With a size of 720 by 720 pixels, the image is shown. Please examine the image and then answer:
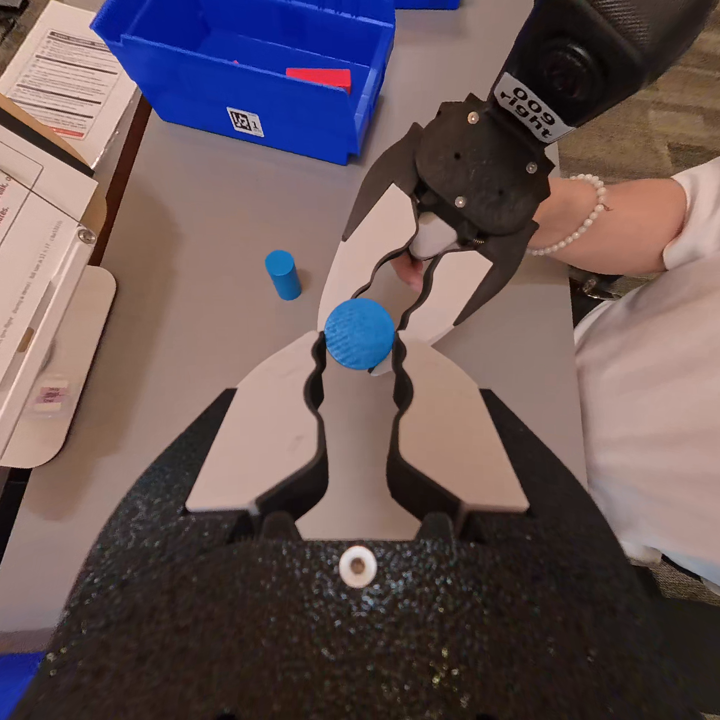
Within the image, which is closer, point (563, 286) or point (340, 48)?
point (563, 286)

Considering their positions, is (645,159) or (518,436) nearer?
(518,436)

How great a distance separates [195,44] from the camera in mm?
442

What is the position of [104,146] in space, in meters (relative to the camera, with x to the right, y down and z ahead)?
(-0.337, -0.282, 0.399)

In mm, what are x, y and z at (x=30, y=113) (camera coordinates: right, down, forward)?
(-444, -333, 407)

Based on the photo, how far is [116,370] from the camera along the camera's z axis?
1.097 ft

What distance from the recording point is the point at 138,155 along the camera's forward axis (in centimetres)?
40.2

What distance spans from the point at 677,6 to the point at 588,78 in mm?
23

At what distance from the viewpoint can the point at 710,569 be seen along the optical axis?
0.28 meters

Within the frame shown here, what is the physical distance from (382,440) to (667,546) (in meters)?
0.30

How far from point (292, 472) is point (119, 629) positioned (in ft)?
0.11

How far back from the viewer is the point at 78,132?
1.324ft

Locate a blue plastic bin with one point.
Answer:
(249, 66)

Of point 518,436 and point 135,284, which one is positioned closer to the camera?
point 518,436

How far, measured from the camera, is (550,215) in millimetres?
272

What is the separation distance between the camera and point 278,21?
43.2cm

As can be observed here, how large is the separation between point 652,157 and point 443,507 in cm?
213.5

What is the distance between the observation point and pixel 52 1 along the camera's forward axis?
453 mm
